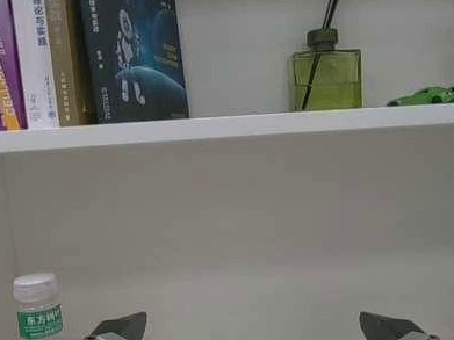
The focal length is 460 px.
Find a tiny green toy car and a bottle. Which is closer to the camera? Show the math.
Tiny green toy car: at (433, 94), depth ≈ 45.5 cm
Bottle: at (325, 73), depth ≈ 60.0 cm
Depths: 45.5 < 60.0
Closer to the camera: tiny green toy car
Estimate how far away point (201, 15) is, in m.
0.610
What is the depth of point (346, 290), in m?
0.688
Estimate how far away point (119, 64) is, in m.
0.451
